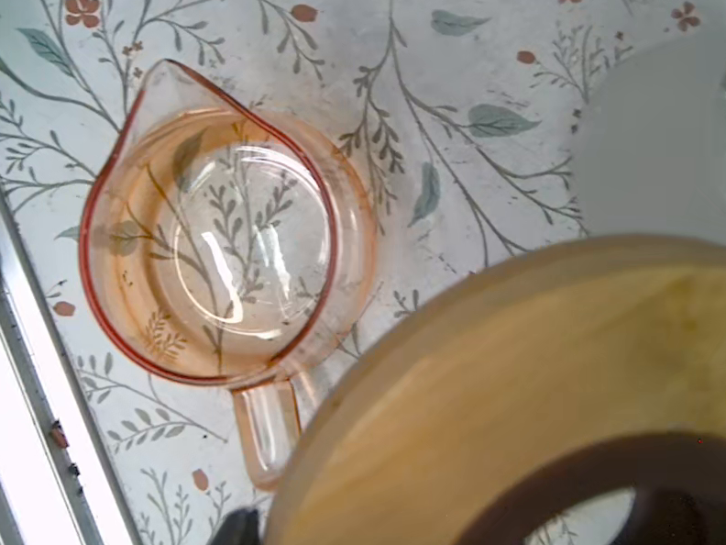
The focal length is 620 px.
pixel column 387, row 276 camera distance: 26.8cm
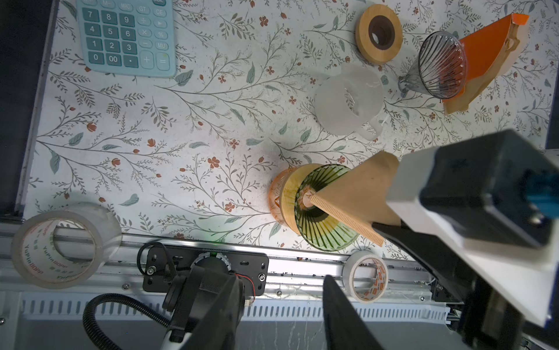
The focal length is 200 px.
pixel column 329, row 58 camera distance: 38.4cm
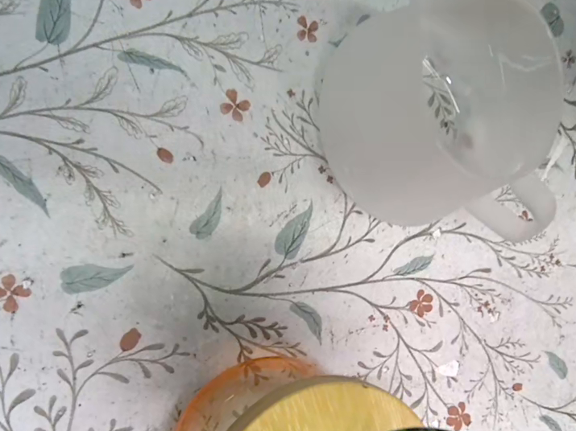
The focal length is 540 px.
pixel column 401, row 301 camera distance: 31.2cm
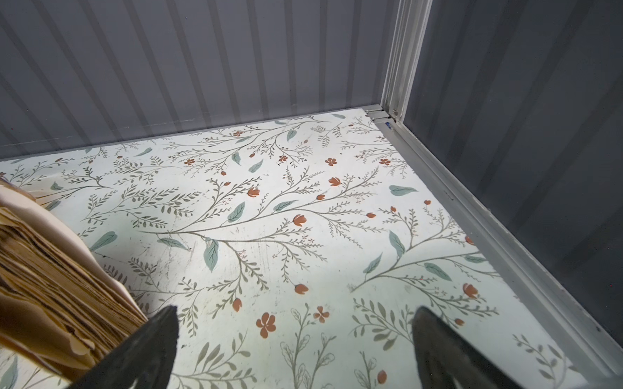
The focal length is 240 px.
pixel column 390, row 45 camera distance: 42.7cm
